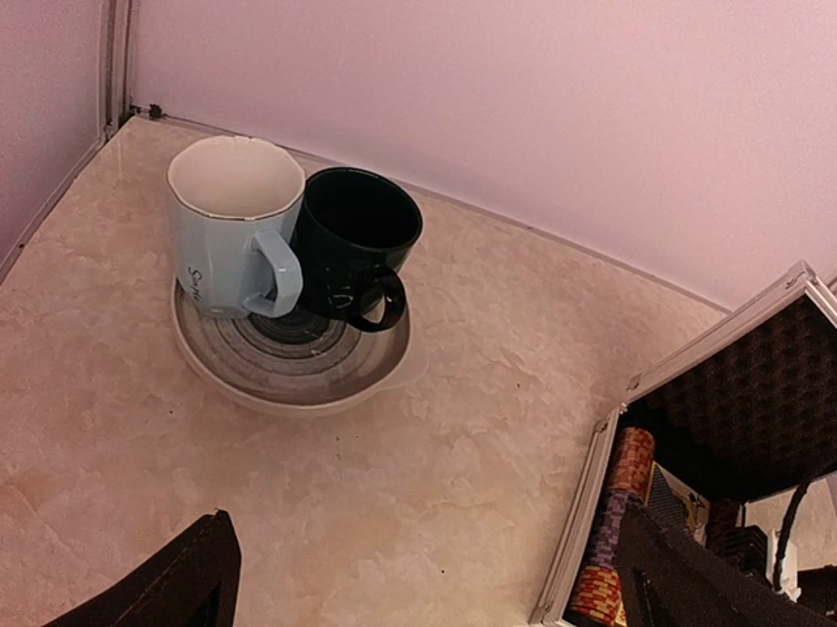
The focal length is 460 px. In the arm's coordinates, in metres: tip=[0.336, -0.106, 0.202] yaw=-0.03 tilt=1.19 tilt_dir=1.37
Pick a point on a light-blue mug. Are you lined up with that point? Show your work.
Light-blue mug: pixel (237, 188)
Where the gripper would land, going straight down: (296, 597)
Offset right in the picture ≈ -0.089 m
Offset up in the picture ≈ 0.224 m
Picture right, in the arm's axes = (cos(yaw), sin(yaw)) = (cos(-0.03), sin(-0.03)) = (1.000, -0.030)
Picture up, in the arm's axes = (-sin(yaw), cos(yaw)) = (0.030, 1.000)
Move = offset right * picture right + offset up * picture up = -0.089 * (1.000, -0.030) + 0.224 * (0.030, 1.000) = (-0.082, 0.227) m
Target = tip + move = (0.336, -0.106) + (-0.082, 0.227) = (0.254, 0.121) m
Distance to move = sqrt((-0.082)^2 + 0.227^2) = 0.241 m
Lined up (within 0.02 m)? 0.241 >= 0.02, so no
